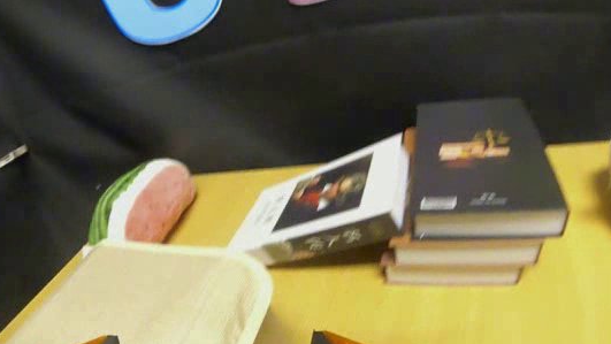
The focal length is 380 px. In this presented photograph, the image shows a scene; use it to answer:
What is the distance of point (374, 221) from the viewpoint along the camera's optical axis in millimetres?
411

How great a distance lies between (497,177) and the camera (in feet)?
1.314

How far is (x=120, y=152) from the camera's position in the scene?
91.0cm

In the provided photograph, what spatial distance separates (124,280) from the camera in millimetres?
315

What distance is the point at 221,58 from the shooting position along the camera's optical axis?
0.755 metres

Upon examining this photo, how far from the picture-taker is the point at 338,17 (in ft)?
2.202

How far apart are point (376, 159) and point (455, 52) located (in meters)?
0.338

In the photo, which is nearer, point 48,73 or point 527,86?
point 527,86

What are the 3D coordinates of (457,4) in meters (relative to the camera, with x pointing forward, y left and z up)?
(0.609, -0.307, 0.357)

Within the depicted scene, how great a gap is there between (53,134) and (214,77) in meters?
0.536

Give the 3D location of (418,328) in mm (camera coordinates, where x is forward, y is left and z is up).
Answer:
(381, -137, -196)

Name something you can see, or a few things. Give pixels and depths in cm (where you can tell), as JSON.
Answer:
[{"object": "wooden table", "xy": [577, 311]}, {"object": "watermelon-slice toy", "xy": [144, 201], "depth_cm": 60.6}, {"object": "storage box", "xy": [152, 336]}]

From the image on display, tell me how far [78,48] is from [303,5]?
55.7 centimetres

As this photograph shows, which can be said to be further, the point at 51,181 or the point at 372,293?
the point at 51,181

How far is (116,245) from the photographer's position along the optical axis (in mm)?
363

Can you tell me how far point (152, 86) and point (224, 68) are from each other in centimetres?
18.9

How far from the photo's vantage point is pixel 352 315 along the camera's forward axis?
423mm

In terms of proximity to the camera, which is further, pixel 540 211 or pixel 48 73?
pixel 48 73
